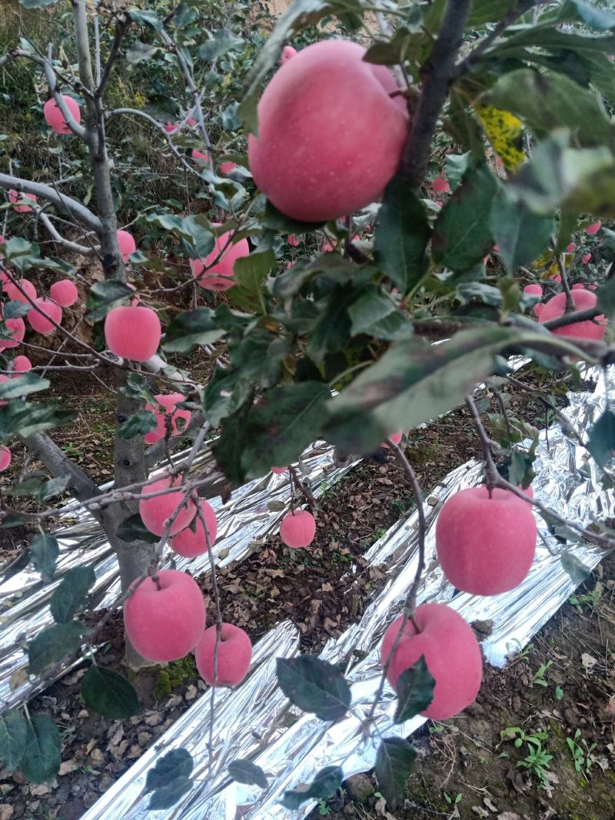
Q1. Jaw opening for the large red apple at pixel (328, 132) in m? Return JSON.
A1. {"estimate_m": 0.089}

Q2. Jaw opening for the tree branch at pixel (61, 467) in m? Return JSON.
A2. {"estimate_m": 0.034}

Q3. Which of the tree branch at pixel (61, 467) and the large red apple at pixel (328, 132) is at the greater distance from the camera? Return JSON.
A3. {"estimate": "tree branch"}

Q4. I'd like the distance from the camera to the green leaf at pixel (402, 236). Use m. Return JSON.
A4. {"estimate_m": 0.348}

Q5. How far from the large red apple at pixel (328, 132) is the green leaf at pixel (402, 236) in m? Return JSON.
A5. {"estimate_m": 0.064}

